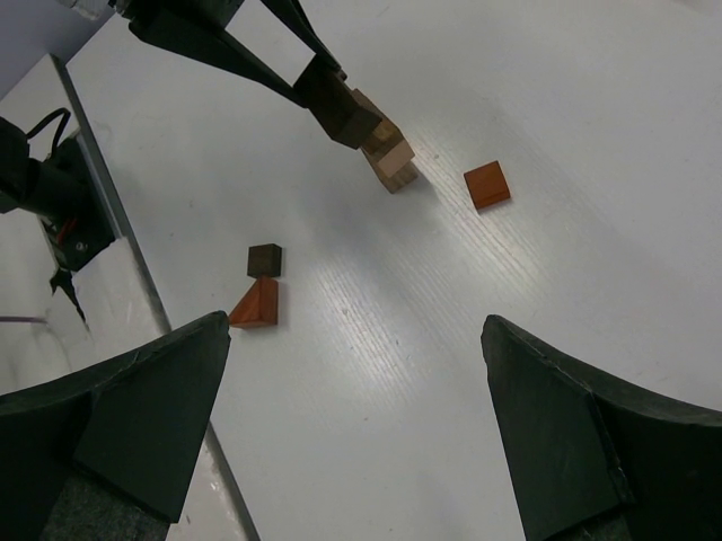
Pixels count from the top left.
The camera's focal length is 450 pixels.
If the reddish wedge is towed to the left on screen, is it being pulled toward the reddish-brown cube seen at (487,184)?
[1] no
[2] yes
[1]
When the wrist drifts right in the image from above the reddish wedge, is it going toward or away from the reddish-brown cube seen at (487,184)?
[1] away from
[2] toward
[2]
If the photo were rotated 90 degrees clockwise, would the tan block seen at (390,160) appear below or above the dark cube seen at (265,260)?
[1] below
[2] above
[1]
